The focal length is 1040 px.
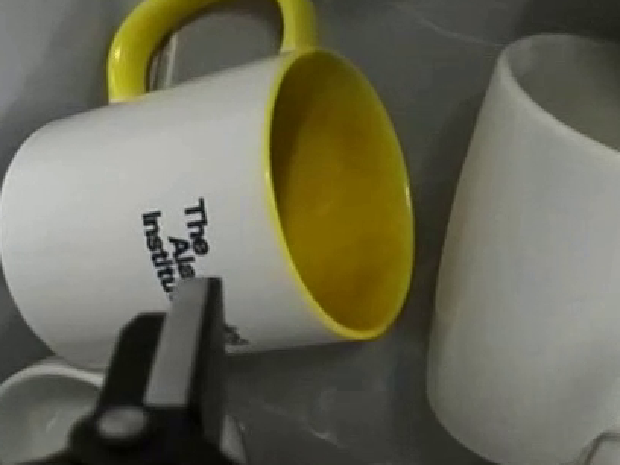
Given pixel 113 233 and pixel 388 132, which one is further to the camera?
pixel 388 132

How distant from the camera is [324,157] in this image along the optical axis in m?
0.33

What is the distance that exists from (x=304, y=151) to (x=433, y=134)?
41 millimetres

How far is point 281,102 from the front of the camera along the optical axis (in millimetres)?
307

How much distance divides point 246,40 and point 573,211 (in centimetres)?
14.3

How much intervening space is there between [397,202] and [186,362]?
196 millimetres

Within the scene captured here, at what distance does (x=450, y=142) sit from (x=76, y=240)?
0.373ft

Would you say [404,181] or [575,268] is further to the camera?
[404,181]

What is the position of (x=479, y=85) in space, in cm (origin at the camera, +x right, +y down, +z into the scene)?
(5.0, -4.3, 30.4)

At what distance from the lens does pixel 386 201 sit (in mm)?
320

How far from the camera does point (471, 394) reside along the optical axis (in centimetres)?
27.4

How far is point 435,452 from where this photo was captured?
34.6 centimetres

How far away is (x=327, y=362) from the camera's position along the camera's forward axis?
356mm

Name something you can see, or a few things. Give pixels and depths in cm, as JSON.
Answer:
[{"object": "plain white mug", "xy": [556, 292], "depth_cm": 24.4}]

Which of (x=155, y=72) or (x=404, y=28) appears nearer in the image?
(x=404, y=28)

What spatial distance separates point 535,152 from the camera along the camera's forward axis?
0.757ft

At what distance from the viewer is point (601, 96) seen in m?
0.27

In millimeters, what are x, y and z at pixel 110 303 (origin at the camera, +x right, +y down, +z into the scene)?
(-56, 19, 290)
